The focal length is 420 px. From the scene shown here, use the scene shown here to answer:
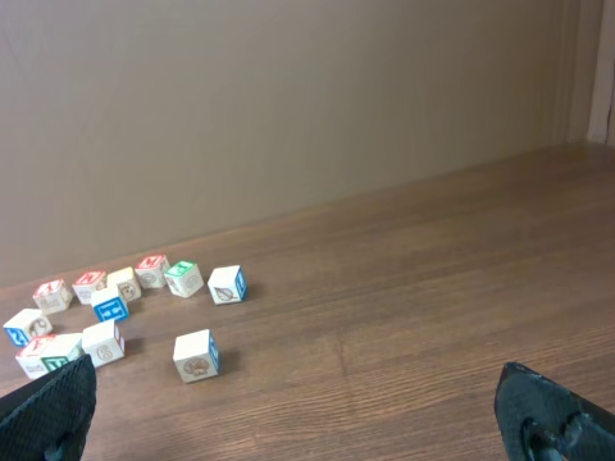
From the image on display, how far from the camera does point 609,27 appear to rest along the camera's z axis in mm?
588

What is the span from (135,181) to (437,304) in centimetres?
43.2

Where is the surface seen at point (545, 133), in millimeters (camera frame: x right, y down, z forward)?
(371, -151, 655)

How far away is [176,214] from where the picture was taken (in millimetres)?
609

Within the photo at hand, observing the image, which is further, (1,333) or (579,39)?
(579,39)

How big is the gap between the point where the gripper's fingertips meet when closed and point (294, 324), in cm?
30.9

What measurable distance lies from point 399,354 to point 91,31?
502mm

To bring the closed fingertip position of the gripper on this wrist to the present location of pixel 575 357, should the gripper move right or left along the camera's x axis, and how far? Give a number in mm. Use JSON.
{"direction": "right", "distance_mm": 197}

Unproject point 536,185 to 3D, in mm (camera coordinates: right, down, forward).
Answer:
(304, -61, 559)

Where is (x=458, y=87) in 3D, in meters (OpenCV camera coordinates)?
(0.216, -0.205, 0.601)

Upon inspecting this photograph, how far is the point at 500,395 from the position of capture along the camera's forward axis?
95 millimetres

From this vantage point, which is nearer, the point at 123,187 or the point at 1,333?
the point at 1,333

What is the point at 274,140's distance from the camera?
23.10 inches

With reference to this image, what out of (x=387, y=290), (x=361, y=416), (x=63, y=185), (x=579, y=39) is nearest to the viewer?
(x=361, y=416)

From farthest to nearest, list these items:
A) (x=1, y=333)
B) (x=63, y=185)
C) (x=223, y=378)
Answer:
(x=63, y=185) → (x=1, y=333) → (x=223, y=378)

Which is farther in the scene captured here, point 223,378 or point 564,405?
point 223,378

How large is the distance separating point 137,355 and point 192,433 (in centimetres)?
12.7

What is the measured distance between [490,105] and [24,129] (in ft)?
2.120

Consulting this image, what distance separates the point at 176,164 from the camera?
0.577m

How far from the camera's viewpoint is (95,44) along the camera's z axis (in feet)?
1.631

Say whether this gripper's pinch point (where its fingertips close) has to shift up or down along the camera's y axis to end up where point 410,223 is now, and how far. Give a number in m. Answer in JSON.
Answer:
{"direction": "up", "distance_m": 0.044}

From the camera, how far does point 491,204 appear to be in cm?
53.6

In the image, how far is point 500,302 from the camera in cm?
37.1

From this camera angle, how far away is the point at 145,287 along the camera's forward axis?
0.515 m

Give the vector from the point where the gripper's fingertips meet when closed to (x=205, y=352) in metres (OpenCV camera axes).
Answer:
(-0.082, 0.068, 0.251)

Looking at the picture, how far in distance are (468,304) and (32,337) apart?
0.456 m

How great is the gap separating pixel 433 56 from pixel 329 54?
147 mm
